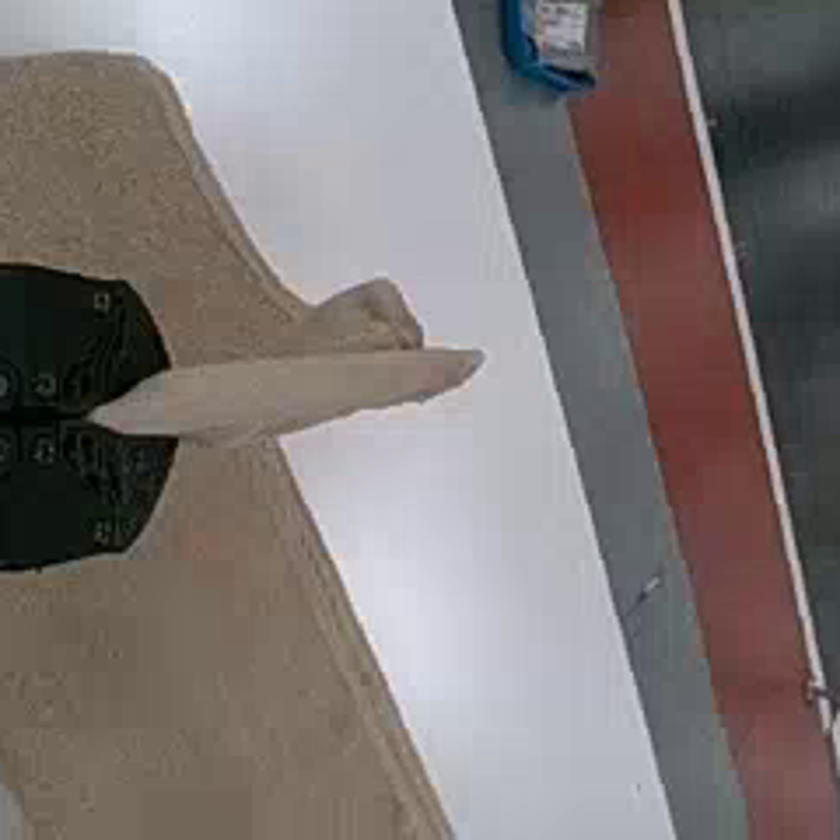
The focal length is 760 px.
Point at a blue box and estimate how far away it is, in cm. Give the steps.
Position in the image: (540, 71)
Opposite edges: (505, 45), (593, 45)
Apparent size = 593 − 505 = 88 px
Physical size ≈ 23.4 cm
Depth = focal length × physical size ÷ apparent size = 760 × 23.4 ÷ 88 = 202.1 cm
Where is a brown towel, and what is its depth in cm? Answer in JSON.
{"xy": [180, 666], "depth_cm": 33.3}
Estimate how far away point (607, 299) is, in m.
2.30
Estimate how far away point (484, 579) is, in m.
0.50
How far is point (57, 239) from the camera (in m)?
0.31
